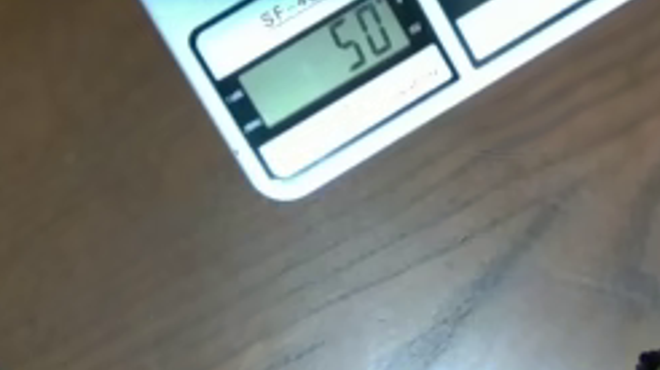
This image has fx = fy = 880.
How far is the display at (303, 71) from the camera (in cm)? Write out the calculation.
True size ≈ 5.1 cm
Edges: (253, 101), (395, 19)
Apparent size = sqrt((395 - 253)^2 + (101 - 19)^2) = 164 px
Depth = focal length * true size / apparent size = 880 * 5.1 / 164 = 27.4 cm
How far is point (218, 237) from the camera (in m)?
0.286
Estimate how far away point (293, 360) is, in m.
0.289
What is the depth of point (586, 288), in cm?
29.6
